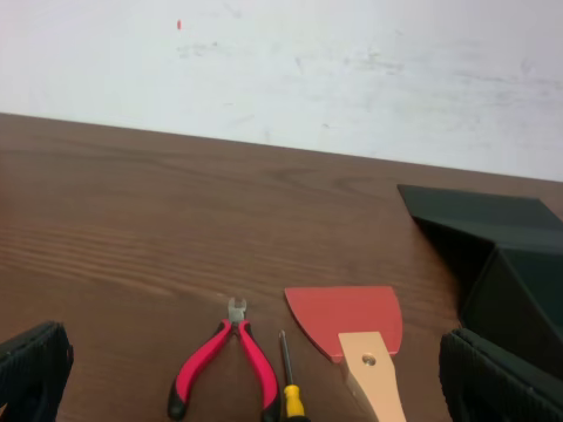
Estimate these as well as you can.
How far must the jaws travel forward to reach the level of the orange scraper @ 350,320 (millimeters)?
165

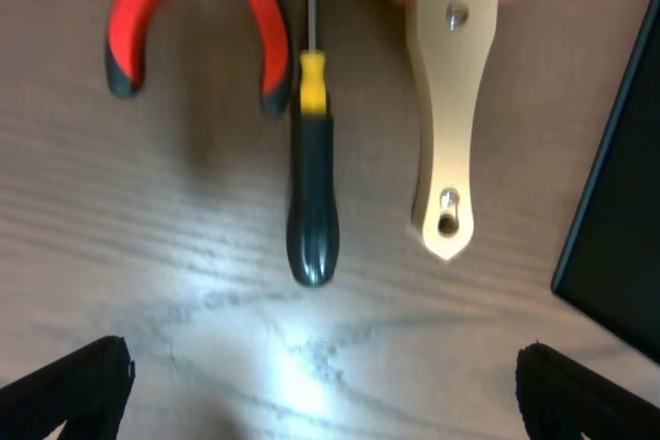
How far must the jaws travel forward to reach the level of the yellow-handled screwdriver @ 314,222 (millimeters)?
81

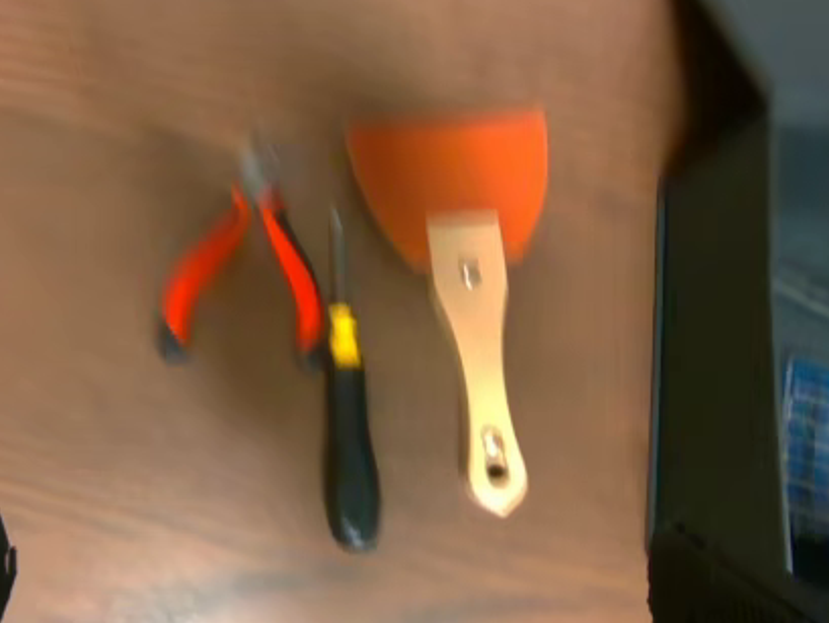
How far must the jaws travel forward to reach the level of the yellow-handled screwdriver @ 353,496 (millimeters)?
137

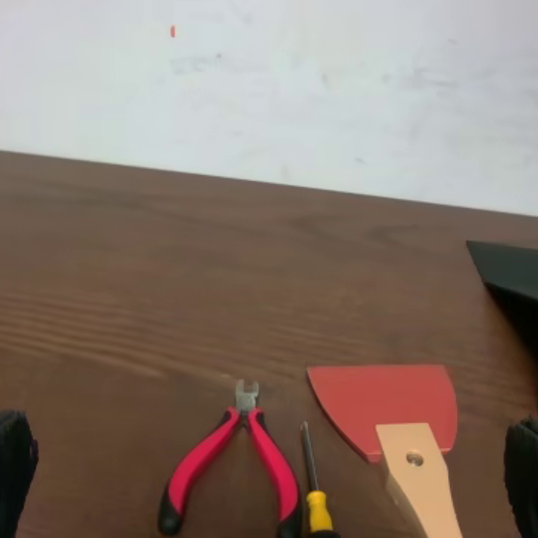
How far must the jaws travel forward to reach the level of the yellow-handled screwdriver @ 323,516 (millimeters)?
93

